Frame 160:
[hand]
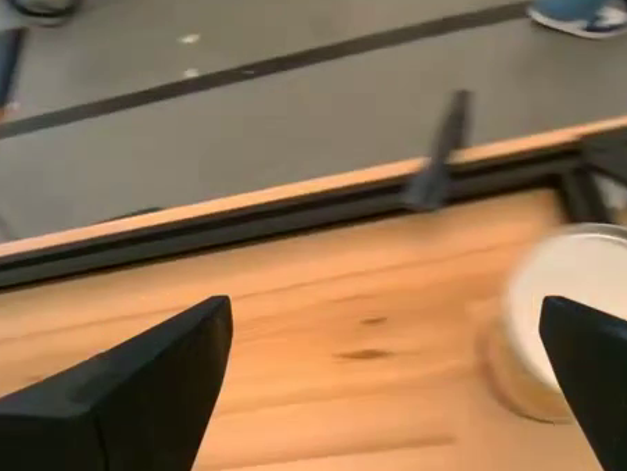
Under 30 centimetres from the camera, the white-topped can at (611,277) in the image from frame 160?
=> Yes
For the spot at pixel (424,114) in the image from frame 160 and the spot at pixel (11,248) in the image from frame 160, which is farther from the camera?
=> The spot at pixel (424,114) in the image from frame 160 sits farther back.
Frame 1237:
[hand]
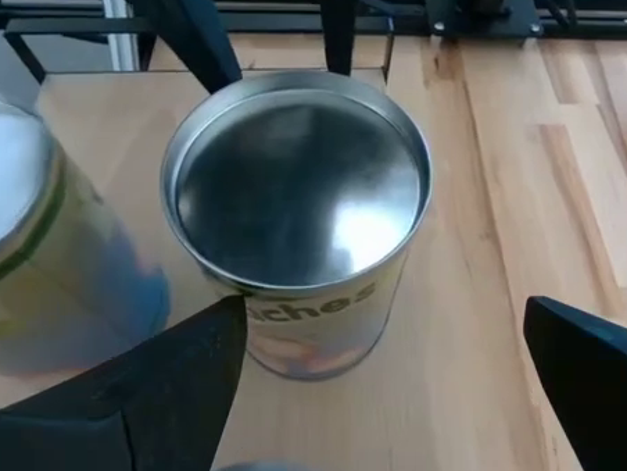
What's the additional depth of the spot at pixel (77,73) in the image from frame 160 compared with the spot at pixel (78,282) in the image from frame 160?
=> by 145.1 centimetres
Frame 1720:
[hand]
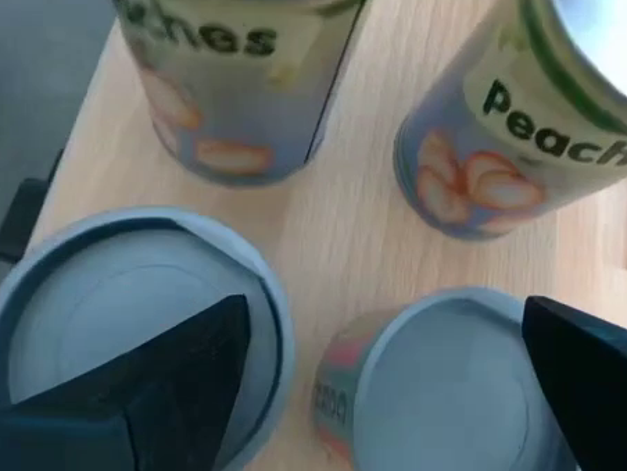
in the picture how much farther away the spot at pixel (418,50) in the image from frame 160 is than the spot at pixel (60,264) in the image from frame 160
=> The spot at pixel (418,50) in the image from frame 160 is 112.5 centimetres farther back.
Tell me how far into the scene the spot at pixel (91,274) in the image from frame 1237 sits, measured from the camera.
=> About 14.1 centimetres from the camera.
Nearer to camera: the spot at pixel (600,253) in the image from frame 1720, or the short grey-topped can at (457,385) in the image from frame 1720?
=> It's the short grey-topped can at (457,385) in the image from frame 1720.
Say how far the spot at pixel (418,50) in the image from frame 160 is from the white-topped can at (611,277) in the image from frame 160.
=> ~140.5 centimetres
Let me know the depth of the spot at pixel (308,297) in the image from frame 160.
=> Estimated at 28.5 centimetres.
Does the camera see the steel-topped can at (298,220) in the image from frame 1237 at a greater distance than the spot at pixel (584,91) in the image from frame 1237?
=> No
